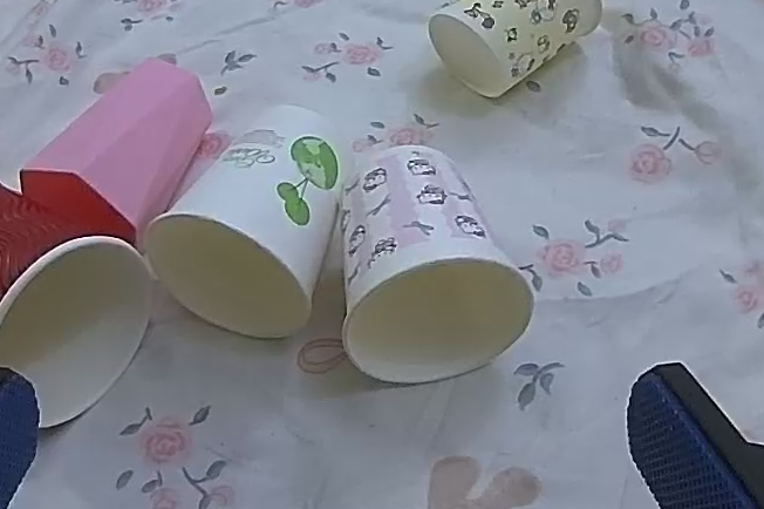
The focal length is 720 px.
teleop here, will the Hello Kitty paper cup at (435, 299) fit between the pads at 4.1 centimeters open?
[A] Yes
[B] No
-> B
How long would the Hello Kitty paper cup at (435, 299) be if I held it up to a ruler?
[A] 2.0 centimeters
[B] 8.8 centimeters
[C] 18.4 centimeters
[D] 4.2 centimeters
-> B
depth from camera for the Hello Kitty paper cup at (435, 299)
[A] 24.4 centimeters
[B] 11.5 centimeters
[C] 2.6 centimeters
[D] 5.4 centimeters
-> A
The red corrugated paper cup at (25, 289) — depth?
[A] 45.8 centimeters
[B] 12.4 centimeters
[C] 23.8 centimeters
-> C
